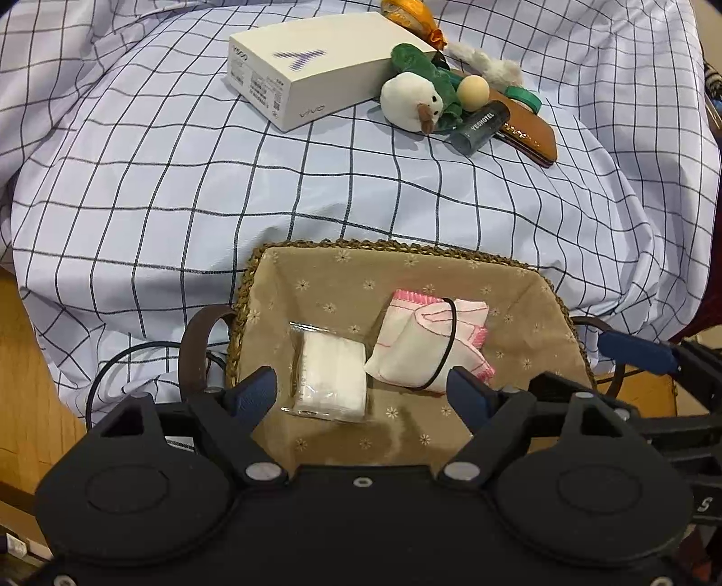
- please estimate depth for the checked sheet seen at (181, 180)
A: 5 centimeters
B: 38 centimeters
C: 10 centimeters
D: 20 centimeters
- D
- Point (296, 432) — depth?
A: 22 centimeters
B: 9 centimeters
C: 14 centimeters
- A
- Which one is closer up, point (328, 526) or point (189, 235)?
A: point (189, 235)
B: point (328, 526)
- B
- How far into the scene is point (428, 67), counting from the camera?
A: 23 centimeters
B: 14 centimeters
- A
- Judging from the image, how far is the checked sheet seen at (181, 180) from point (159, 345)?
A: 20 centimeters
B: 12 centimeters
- B
